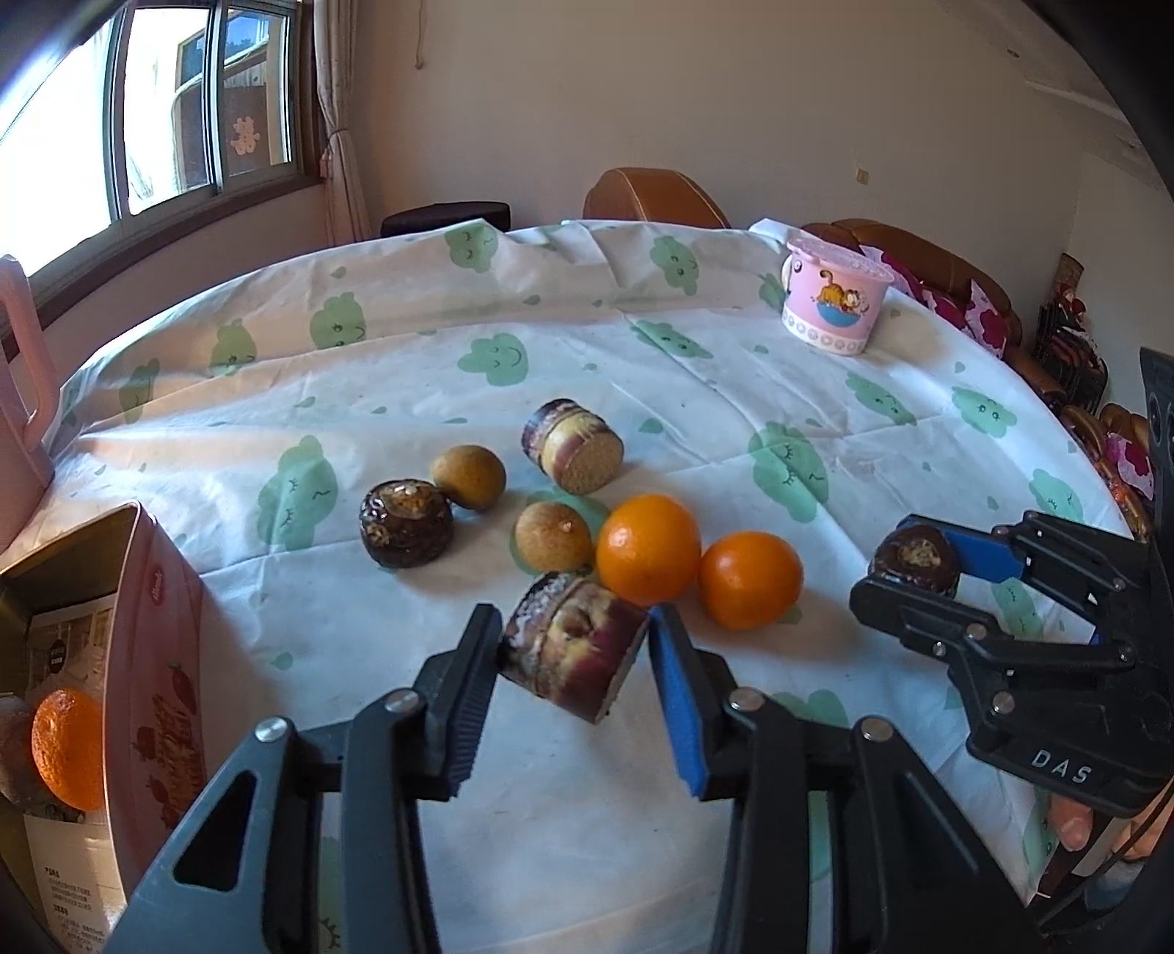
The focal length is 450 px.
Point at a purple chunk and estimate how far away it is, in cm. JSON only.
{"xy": [572, 646], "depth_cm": 9.8}
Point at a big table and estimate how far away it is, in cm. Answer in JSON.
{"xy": [660, 381], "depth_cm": 24.9}
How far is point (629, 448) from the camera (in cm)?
21.3
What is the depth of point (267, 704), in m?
0.11
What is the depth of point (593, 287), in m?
0.33
